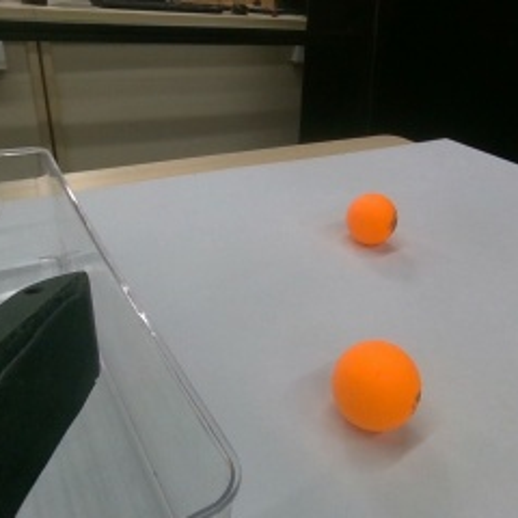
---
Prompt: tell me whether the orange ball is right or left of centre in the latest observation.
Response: right

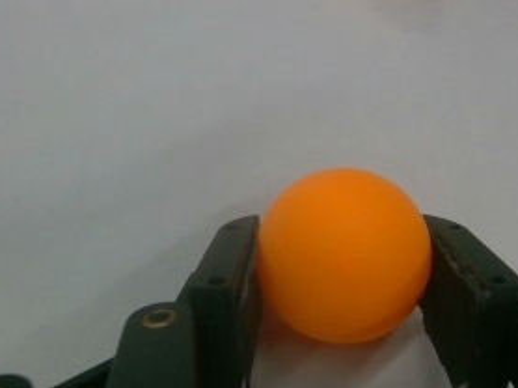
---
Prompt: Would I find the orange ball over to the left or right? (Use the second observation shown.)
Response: right

